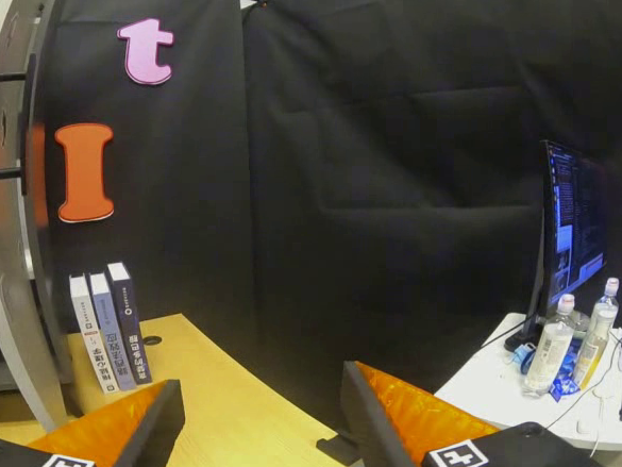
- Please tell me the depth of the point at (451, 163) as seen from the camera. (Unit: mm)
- approx. 763 mm
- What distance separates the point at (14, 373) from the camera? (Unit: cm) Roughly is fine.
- approx. 18 cm
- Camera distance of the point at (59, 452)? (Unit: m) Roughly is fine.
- approx. 0.06 m
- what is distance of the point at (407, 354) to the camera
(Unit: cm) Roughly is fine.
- approx. 90 cm
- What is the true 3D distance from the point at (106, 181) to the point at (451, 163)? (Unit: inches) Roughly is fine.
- approx. 36 in
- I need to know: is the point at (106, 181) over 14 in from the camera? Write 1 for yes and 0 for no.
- 1
